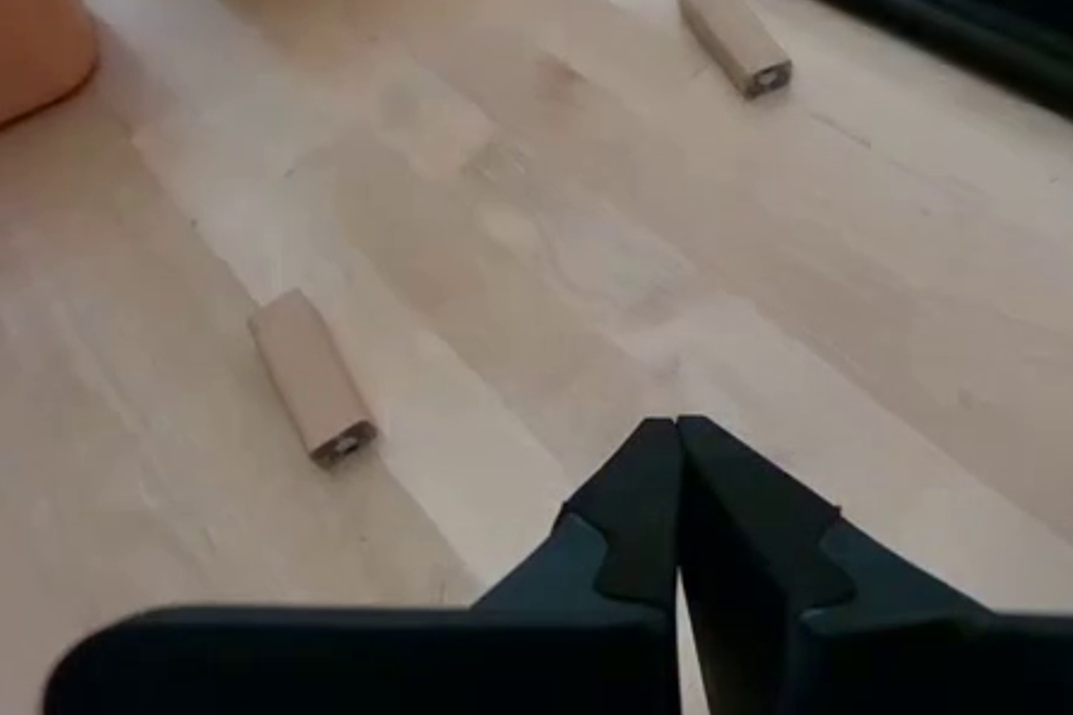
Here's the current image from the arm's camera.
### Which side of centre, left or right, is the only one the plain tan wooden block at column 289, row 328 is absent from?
right

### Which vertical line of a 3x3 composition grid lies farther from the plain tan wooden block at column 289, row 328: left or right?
right

